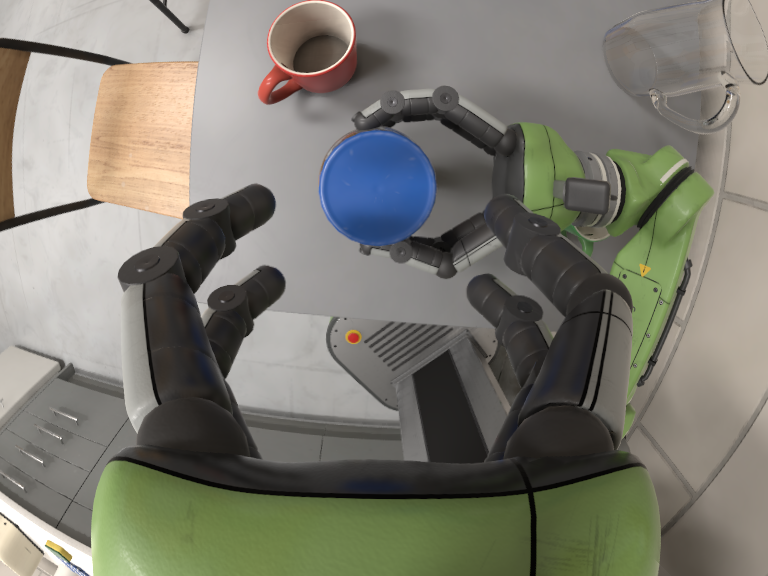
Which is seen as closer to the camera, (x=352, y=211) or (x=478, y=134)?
(x=352, y=211)

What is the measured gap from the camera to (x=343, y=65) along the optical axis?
26.3 cm

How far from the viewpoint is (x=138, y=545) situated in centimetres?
2.2

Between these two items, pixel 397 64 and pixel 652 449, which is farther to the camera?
pixel 652 449

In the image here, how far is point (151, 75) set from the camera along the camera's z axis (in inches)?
20.69

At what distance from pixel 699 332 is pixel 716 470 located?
227 millimetres

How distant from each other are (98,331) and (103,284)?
272mm

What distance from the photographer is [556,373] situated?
0.178 feet

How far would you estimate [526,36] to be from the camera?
32.0 centimetres

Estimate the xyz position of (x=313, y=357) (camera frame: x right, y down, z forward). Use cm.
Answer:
(-27.6, 27.2, 131.2)

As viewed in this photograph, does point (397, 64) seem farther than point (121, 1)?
No

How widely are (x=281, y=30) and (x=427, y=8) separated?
179 millimetres

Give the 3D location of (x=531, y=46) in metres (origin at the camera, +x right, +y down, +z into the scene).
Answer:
(0.182, -0.298, 0.325)

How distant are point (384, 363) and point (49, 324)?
1.795 metres

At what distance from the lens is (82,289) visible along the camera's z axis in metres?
1.157

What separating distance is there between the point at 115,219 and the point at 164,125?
0.780 meters

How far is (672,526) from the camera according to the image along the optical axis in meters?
0.332

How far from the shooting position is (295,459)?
1136 mm

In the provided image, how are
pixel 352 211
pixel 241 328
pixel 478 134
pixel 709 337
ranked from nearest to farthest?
pixel 241 328 → pixel 352 211 → pixel 478 134 → pixel 709 337

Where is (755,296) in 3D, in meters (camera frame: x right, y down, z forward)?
(0.525, 0.012, 0.282)

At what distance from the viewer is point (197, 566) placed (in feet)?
0.072

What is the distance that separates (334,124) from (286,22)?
0.133 metres

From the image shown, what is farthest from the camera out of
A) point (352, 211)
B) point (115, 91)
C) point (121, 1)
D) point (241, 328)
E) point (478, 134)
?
point (121, 1)
